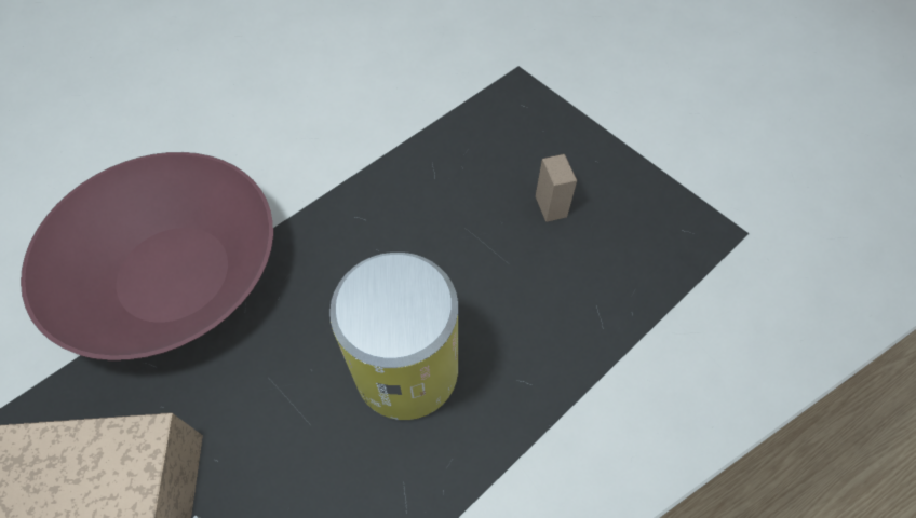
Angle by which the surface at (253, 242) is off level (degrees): 43
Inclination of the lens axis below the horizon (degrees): 59
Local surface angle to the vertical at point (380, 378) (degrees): 0
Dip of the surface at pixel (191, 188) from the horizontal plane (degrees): 42
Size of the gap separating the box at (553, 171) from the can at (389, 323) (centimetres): 13.5
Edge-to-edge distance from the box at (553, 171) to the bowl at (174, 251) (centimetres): 21.2
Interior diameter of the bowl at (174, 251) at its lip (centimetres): 17.0
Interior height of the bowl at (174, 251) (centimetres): 4.1
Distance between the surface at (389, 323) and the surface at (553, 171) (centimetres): 20.2
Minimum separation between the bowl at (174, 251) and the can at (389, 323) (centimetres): 7.7
